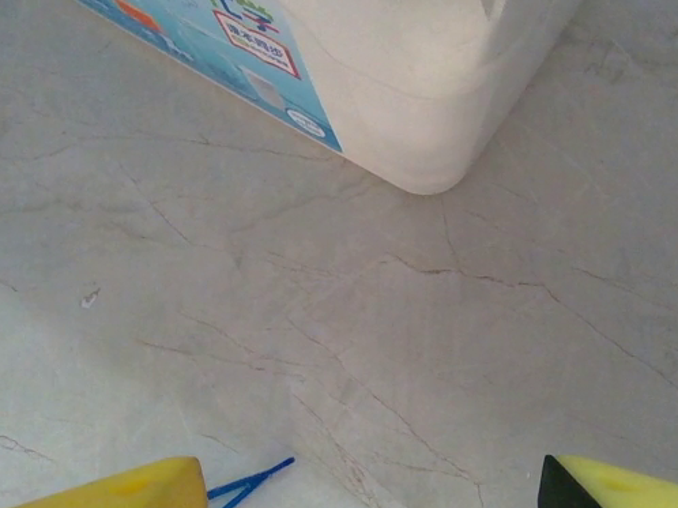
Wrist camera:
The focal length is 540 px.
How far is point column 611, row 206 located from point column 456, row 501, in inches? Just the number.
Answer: 5.6
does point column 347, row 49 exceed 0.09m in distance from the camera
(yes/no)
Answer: Yes
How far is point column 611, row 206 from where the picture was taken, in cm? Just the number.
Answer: 22.9
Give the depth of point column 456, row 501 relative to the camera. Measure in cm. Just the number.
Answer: 20.7
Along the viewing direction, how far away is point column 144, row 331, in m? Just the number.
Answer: 0.244
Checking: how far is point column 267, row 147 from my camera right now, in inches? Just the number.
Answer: 10.2
